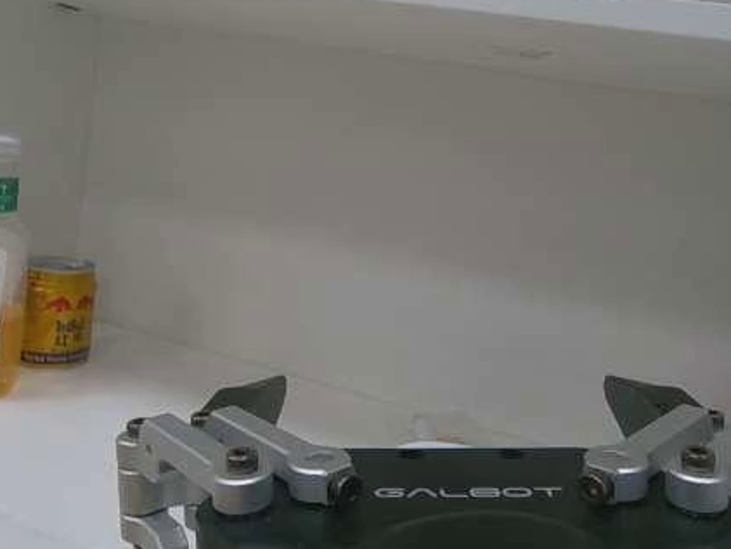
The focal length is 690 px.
Q: The can seen at <59, 312> — depth? Measure in m.
A: 0.611 m
Q: Where along the depth axis is point <619, 265>, counting from the camera? Measure in m.
A: 0.576 m
Q: How far is point <207, 167> from where the picture was taken? Measure in m.
A: 0.704 m
